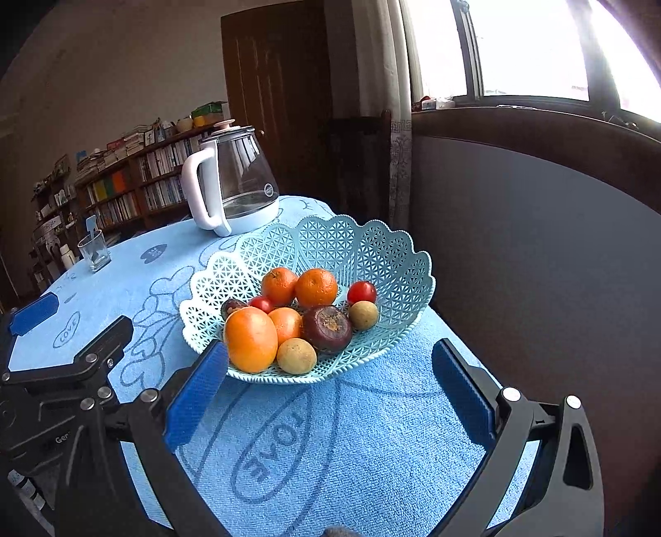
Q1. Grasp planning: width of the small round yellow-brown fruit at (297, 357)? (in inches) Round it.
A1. roughly 1 in

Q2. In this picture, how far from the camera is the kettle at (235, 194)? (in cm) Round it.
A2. The kettle at (235, 194) sits about 41 cm away.

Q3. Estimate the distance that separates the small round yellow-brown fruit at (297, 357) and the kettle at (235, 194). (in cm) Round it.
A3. approx 34 cm

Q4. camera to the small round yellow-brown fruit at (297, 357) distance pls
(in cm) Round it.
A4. Depth: 16 cm.

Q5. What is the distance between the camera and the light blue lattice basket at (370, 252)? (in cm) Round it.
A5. About 27 cm.

